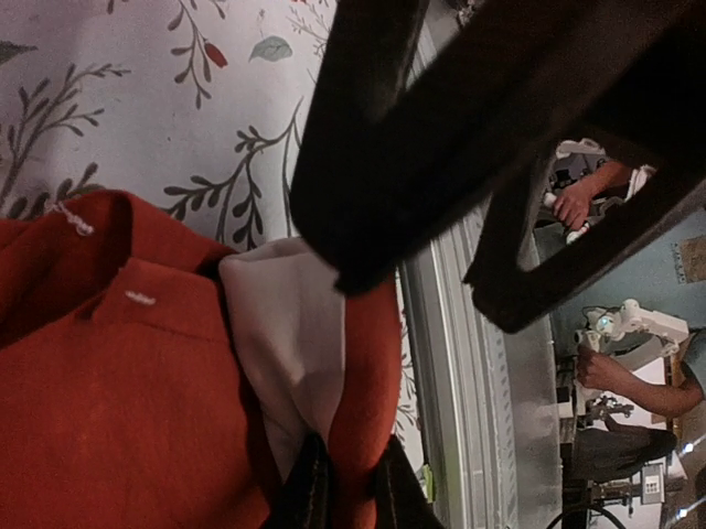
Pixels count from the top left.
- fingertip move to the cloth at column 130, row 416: Left: 0.04 metres, up: 0.04 metres, back: 0.02 metres.
